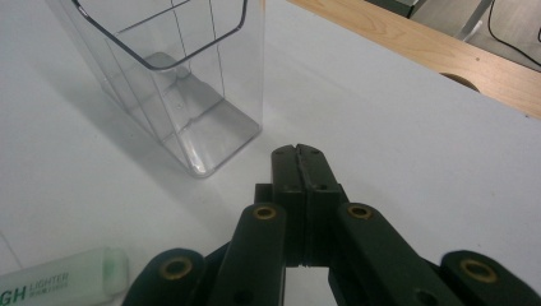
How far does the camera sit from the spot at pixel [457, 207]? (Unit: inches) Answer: 6.6 inches.
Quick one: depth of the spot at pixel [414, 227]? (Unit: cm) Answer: About 16.0 centimetres from the camera.
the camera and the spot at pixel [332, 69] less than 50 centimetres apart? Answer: yes
